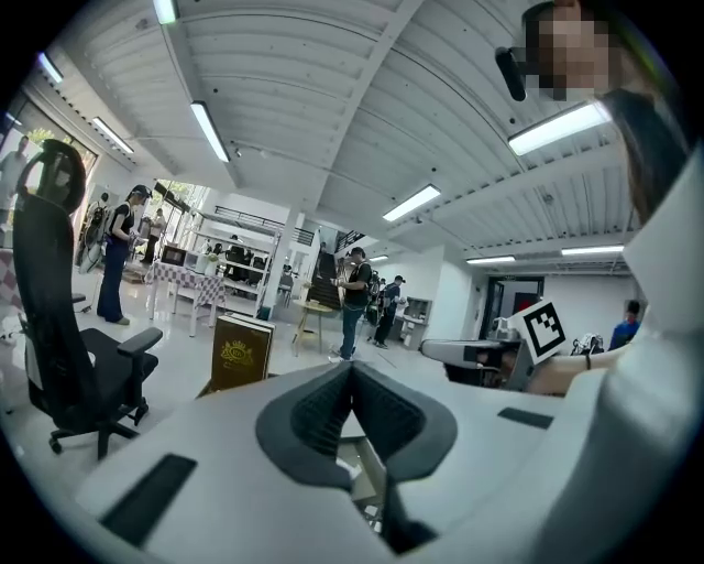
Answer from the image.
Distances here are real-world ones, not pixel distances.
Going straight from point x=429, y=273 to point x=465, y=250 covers 1.27 metres.
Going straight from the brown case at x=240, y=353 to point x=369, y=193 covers 3.09 metres.
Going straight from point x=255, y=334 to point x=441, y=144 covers 2.38 metres.
